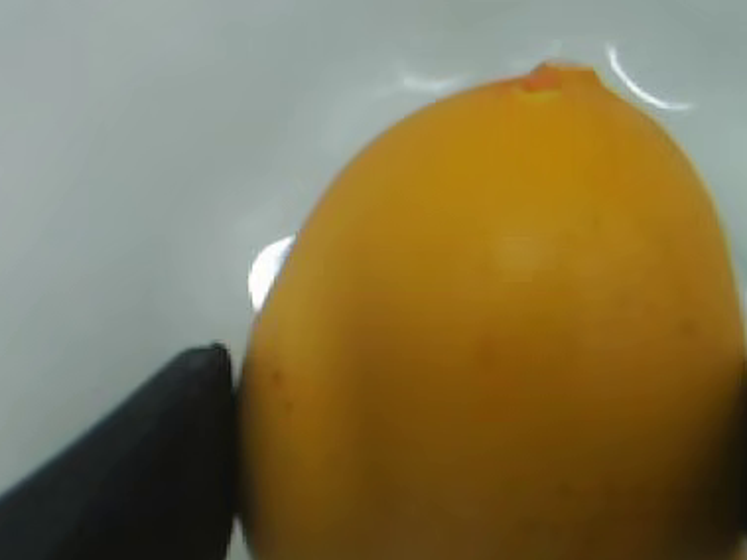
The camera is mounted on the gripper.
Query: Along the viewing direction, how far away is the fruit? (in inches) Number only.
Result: 3.8
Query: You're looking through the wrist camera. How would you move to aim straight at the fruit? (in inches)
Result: right by 0.0, up by 0.9
